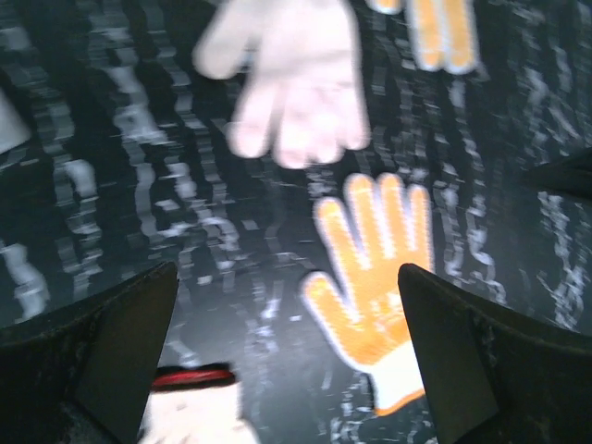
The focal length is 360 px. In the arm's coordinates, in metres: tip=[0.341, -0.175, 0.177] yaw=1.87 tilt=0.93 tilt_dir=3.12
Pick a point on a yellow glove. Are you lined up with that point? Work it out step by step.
Yellow glove: pixel (364, 326)
Where the gripper would land if lowered straight down: (211, 246)
Gap right in the image ~ 0.149 m
Gap up in the image ~ -0.081 m
Image right, in the arm's axes = (cos(yaw), sin(yaw)) = (cos(1.87), sin(1.87)) = (-0.295, 0.956)
Image up, in the arm's axes = (-sin(yaw), cos(yaw)) = (-0.956, -0.295)
Move = gap right * image right + gap up * image up = 0.149 * (-0.295, 0.956) + (-0.081) * (-0.956, -0.295) = (0.033, 0.166) m
Target = tip + move = (0.341, -0.175) + (0.033, 0.166) = (0.374, -0.009) m
Distance to move = sqrt(0.033**2 + 0.166**2) = 0.169 m
Lined up (within 0.02 m)? 0.169 >= 0.02, so no
